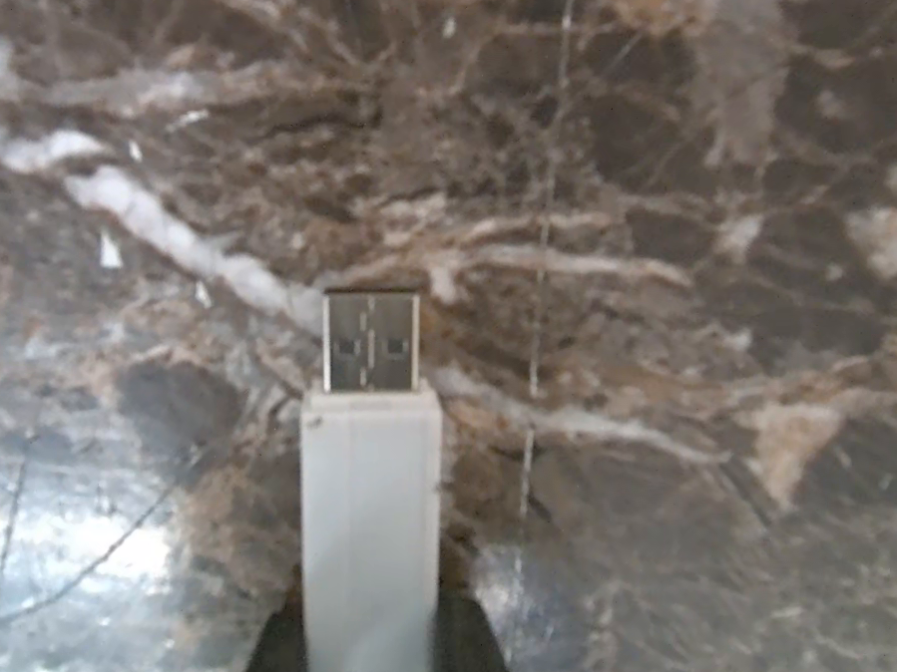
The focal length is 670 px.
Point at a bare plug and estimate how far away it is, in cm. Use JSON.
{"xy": [368, 344], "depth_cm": 8.9}
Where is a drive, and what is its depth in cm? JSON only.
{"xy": [368, 494], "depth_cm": 8.8}
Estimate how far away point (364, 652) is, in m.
0.09
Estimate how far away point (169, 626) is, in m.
0.10
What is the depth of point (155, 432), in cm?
9.1
